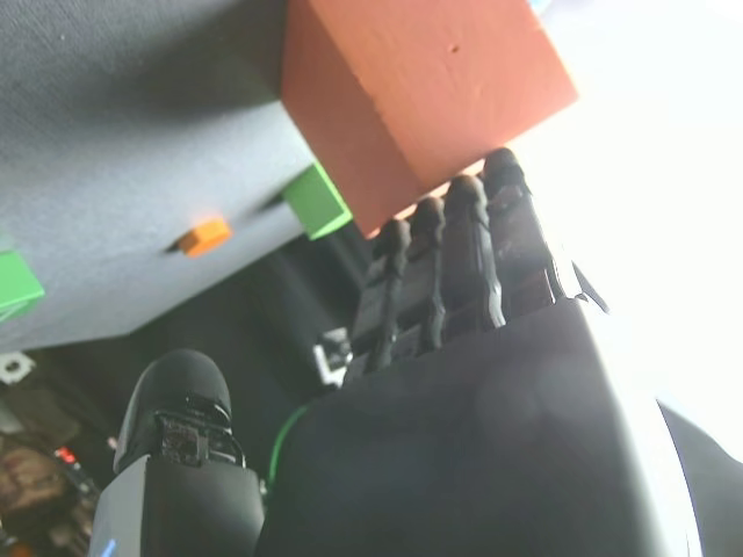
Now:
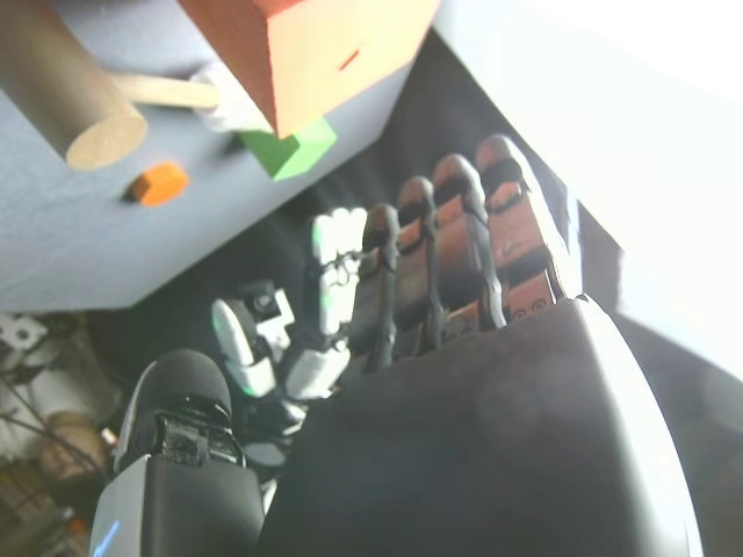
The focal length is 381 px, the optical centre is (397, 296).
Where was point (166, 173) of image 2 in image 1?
[213, 229]
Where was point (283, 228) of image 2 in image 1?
[288, 262]
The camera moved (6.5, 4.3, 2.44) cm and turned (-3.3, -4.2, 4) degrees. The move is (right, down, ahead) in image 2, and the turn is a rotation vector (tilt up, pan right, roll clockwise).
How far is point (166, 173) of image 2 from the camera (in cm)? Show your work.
Match in image 1: (213, 229)
Lens distortion: small
With the camera's turn undone = (213, 229) rotated by (3.3, 4.2, -4) degrees = (240, 221)
Disparity in x = 240 - 166 = 74 px
Pixels from centre = 240 - 397 = -157 px
Depth = (focal length * move right - pixels from centre * move ahead) / disparity = (381 * 6.5 - (-157) * 2.44) / 74 = (2476.5 - (-383.08)) / 74 = 2859.58 / 74 = 38.6 cm
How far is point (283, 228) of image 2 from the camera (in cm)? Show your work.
Match in image 1: (288, 262)
Lens distortion: small
With the camera's turn undone = (288, 262) rotated by (3.3, 4.2, -4) degrees = (314, 247)
Disparity in x = 314 - 283 = 31 px
Pixels from centre = 314 - 397 = -83 px
Depth = (focal length * move right - pixels from centre * move ahead) / disparity = (381 * 6.5 - (-83) * 2.44) / 31 = (2476.5 - (-202.52)) / 31 = 2679.02 / 31 = 86.4 cm
